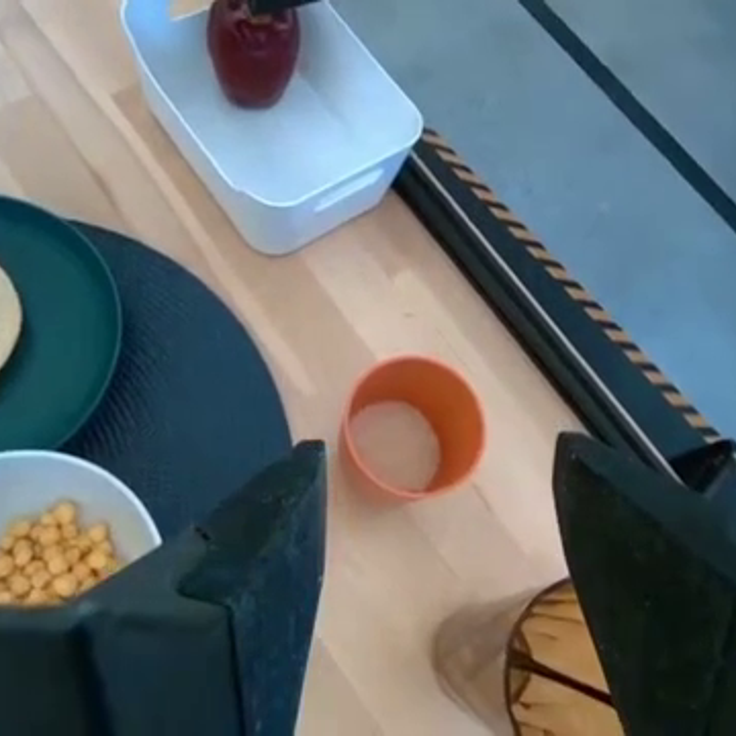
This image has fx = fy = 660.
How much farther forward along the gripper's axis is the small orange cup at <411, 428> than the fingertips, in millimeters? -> 303
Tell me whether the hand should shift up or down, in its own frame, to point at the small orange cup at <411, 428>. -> down
